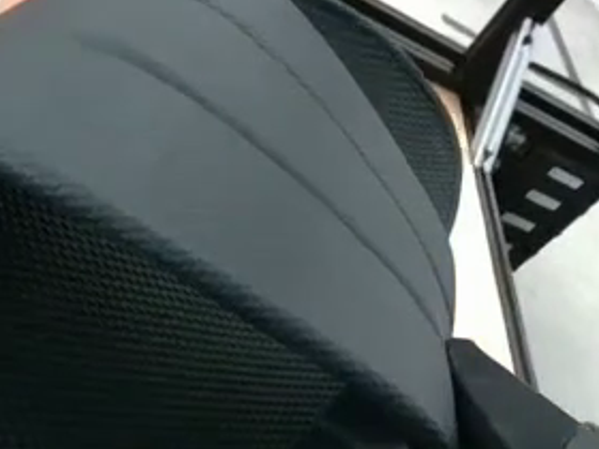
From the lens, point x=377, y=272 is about 8.8 centimetres away.
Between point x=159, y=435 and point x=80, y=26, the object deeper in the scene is point x=159, y=435.
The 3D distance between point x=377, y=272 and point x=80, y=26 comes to 4.7 centimetres.
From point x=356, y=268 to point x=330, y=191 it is 1.2 centimetres.
